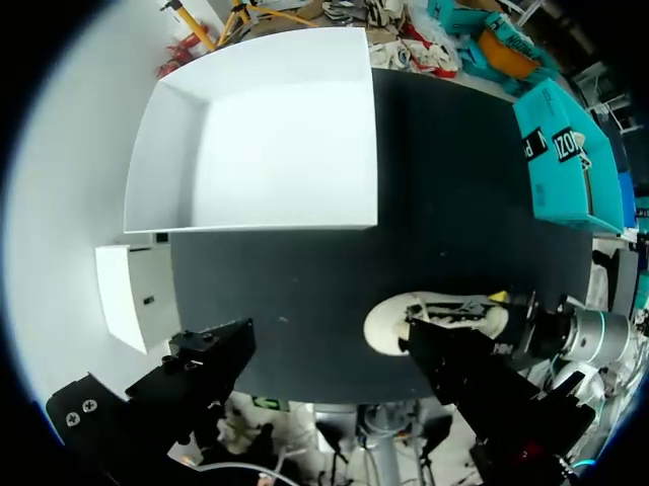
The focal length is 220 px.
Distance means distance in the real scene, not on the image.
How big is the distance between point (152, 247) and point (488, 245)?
1.087m

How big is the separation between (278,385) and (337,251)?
30.4cm

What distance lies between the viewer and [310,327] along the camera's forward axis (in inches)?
13.88

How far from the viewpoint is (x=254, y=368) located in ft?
1.214

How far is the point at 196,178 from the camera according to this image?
0.348 metres

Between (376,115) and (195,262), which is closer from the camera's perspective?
(376,115)

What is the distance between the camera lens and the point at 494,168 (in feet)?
1.003

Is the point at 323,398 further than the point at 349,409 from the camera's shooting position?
No

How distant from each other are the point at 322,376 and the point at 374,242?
0.882 ft

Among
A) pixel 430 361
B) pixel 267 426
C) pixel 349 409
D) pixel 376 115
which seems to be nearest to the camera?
pixel 430 361

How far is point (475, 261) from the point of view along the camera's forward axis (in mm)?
323

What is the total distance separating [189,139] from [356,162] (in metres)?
0.360

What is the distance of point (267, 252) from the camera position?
34.8 cm

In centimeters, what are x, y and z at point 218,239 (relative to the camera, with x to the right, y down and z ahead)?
(-20.3, -1.6, 35.3)

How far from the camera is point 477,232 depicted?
12.56 inches

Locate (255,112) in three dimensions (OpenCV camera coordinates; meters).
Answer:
(-0.143, -0.258, 0.330)

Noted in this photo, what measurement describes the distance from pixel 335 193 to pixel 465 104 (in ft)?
1.129

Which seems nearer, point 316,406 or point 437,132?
point 437,132

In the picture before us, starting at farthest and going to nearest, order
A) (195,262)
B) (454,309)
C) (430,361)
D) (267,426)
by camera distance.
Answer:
(267,426) → (195,262) → (454,309) → (430,361)

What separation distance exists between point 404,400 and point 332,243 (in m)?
0.365

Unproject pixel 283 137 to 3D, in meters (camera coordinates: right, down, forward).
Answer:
(-0.081, -0.193, 0.330)

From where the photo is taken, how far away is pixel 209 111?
33.6cm

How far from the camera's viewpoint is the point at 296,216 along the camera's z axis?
0.339 metres
